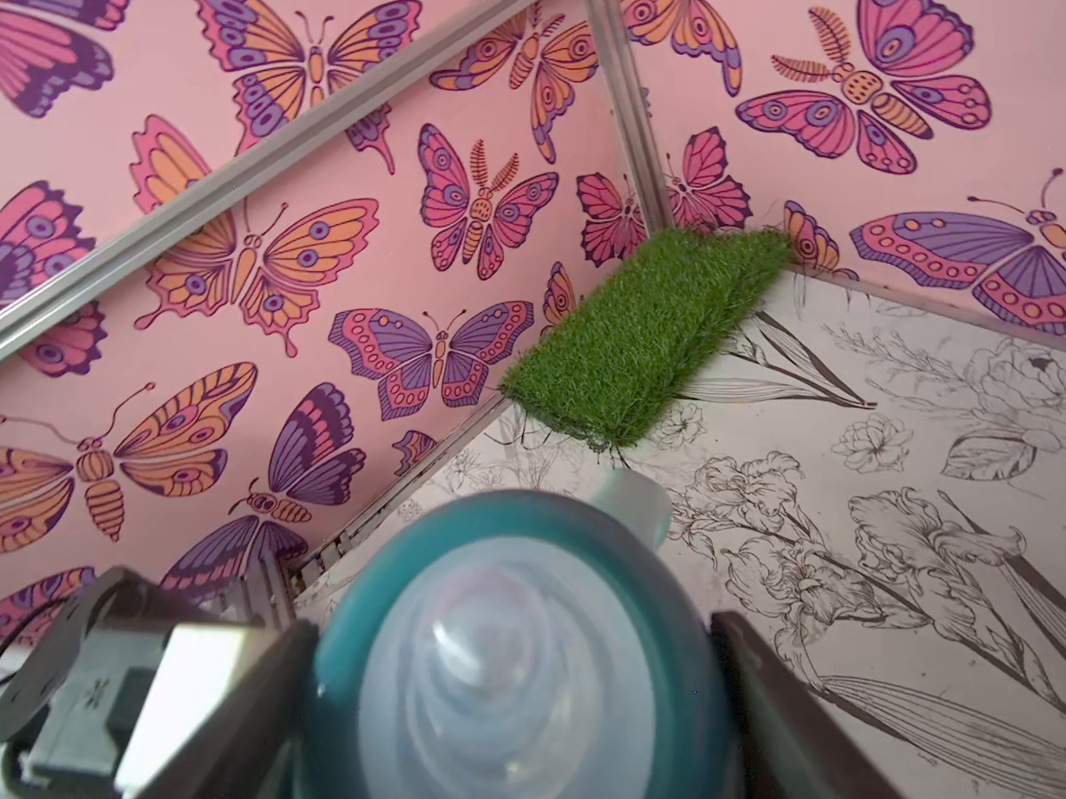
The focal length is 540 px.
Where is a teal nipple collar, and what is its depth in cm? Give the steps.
Position in the image: (345, 620)
Opposite edges: (315, 660), (717, 660)
Size in pixels = 717 − 315 = 402 px
Physical size ≈ 6.1 cm
Depth = focal length × physical size ÷ size in pixels = 540 × 6.1 ÷ 402 = 8.2 cm
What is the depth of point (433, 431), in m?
0.785
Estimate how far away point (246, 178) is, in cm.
53.4
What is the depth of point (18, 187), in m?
0.470
